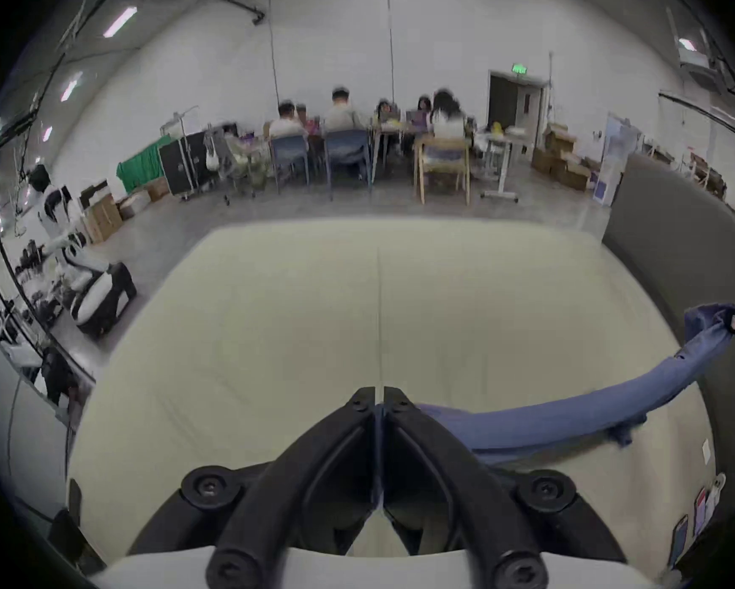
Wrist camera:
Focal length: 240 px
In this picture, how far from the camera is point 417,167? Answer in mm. Roughly 2391 millimeters.
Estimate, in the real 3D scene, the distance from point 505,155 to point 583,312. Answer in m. Roughly 2.423 meters.
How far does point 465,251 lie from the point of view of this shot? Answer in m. Roughly 0.757 meters.
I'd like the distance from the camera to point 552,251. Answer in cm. Roughly 74.1 centimeters.
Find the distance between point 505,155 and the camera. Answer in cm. Roughly 208.5 centimeters.
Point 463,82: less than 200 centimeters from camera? No.
